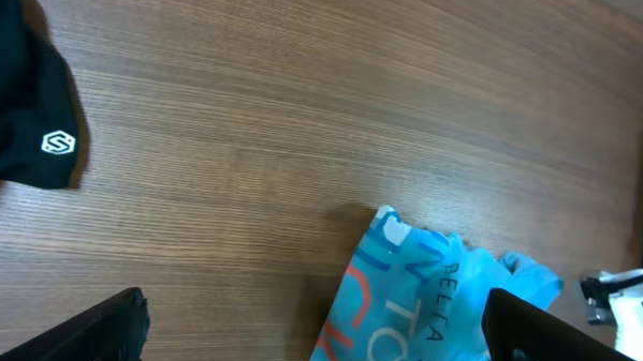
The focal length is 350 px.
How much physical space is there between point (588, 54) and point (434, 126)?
0.269 meters

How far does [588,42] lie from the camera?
454 mm

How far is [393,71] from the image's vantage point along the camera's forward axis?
35.1 cm

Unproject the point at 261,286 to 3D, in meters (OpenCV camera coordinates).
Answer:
(-0.053, 0.093, 0.303)

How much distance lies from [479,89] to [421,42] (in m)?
0.088

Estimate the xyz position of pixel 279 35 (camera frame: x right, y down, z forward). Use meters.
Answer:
(-0.037, -0.129, 0.311)

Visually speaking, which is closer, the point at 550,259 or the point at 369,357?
the point at 369,357

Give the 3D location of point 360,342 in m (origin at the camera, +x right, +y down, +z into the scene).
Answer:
(0.035, 0.146, 0.312)

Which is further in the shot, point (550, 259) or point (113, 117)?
point (550, 259)

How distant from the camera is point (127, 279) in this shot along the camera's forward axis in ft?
0.874

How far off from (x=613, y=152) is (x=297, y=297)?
0.468 metres

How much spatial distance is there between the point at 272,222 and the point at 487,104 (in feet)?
0.905

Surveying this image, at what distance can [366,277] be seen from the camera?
12.60 inches

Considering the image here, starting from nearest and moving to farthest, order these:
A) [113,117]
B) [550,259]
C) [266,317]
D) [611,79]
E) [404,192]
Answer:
1. [113,117]
2. [266,317]
3. [404,192]
4. [550,259]
5. [611,79]

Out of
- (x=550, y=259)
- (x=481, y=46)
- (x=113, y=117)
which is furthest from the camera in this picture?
(x=550, y=259)

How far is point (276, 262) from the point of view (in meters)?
0.308

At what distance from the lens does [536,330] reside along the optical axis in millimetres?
73

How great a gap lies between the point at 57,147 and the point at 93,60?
7.3 cm

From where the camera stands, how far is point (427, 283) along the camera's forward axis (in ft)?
1.041

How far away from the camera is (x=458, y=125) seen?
379 millimetres

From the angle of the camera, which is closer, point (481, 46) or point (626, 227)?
point (481, 46)

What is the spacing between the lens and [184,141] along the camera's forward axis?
0.282m

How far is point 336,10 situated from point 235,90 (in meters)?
0.126
